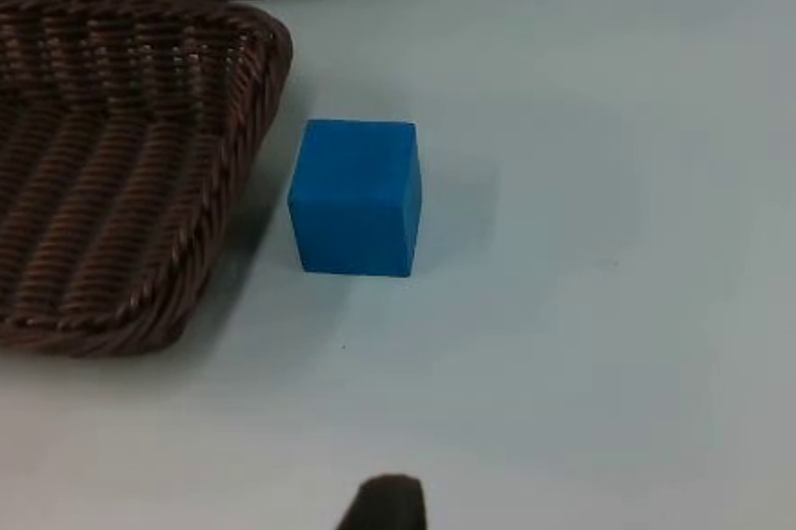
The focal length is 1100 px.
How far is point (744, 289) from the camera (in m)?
0.482
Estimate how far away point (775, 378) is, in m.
0.453
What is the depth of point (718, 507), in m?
0.418
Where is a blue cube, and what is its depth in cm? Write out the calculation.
Pixel: (357, 195)
Edge pixels: (351, 275), (357, 121)
Apparent size = √((357 - 351)² + (275 - 121)²) = 154 px
Actual size ≈ 6.9 cm
Depth = focal length × actual size / apparent size = 1100 × 6.9 / 154 = 49.3 cm
